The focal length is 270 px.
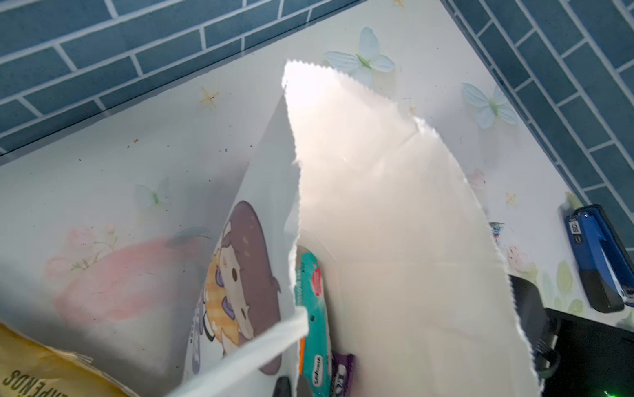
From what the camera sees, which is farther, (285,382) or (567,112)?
(567,112)

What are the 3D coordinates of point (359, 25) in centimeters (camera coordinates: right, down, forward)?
(6.5, -26.4, 49.9)

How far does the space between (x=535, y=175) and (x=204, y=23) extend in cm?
56.4

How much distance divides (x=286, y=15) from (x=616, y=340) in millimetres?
491

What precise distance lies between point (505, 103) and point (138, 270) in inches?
25.19

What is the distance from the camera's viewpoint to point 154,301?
297 millimetres

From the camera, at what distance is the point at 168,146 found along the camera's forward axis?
35.4 cm

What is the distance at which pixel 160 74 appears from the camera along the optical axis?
378 mm

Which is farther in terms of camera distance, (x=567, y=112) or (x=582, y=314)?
(x=567, y=112)

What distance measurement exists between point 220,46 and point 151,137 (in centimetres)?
16.1

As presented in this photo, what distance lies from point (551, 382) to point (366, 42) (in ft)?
1.549

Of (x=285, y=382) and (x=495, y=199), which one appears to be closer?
(x=285, y=382)

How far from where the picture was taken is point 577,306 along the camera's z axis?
18.24 inches

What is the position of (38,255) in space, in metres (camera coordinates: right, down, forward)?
(-0.320, 0.060, 0.278)

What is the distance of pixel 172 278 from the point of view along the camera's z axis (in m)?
0.310

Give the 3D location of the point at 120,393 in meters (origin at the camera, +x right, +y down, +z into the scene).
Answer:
(-0.189, 0.174, 0.228)

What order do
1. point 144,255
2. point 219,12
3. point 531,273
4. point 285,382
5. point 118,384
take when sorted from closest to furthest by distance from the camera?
point 285,382
point 118,384
point 144,255
point 219,12
point 531,273

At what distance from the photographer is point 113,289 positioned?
0.289 metres

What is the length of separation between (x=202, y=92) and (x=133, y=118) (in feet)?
0.316

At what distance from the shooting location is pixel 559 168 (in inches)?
23.19

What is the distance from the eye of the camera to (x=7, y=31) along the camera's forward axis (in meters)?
0.231

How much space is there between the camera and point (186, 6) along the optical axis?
0.327 m

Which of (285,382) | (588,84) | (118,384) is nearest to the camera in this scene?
(285,382)
